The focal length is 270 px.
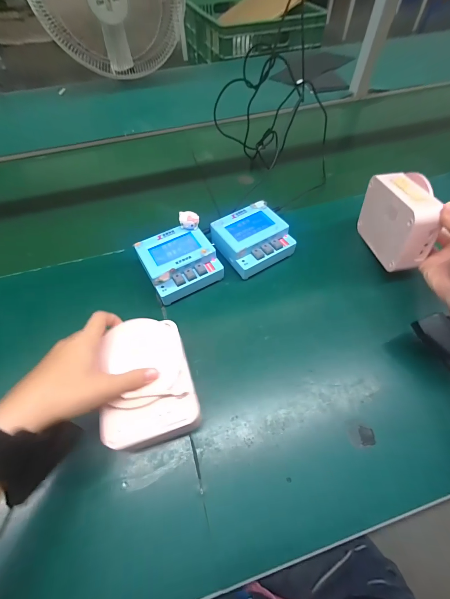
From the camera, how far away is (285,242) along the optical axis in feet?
1.402

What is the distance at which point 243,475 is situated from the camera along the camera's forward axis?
28.7cm

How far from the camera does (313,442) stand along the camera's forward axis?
0.302 metres

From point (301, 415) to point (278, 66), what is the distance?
1.003 meters

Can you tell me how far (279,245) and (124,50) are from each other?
0.946 meters

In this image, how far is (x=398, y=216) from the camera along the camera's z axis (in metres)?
0.362

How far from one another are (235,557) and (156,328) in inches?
9.38

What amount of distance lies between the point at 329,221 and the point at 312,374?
35.4 cm

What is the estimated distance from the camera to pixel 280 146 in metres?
0.561

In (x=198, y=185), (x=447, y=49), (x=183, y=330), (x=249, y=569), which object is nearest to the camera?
(x=249, y=569)

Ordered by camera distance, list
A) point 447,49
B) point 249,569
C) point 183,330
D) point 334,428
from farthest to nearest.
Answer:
point 447,49 > point 183,330 > point 334,428 > point 249,569

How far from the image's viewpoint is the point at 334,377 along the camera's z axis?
0.341m

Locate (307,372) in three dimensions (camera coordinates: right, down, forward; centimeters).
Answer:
(10.4, 9.3, 34.5)

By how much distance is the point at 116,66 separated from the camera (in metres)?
0.913

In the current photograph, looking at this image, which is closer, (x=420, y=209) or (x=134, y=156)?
(x=420, y=209)

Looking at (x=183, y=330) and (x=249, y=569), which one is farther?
(x=183, y=330)

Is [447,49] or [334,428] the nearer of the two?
[334,428]

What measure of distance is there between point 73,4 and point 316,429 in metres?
1.211

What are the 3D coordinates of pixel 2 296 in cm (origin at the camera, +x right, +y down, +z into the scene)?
(-34.8, -0.5, 42.5)

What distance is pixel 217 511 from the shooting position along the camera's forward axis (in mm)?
271

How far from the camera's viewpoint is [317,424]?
31.1 centimetres

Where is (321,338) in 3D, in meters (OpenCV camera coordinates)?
(0.132, 0.053, 0.371)

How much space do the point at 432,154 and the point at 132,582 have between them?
909 mm
